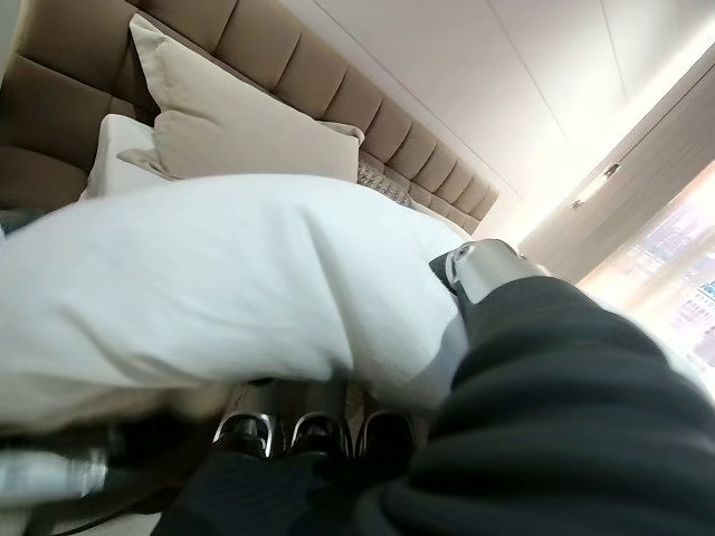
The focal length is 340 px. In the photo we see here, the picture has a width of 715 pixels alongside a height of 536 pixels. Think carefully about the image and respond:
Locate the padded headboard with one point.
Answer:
(280, 78)

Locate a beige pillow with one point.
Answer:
(240,134)

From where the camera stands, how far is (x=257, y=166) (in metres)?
0.856
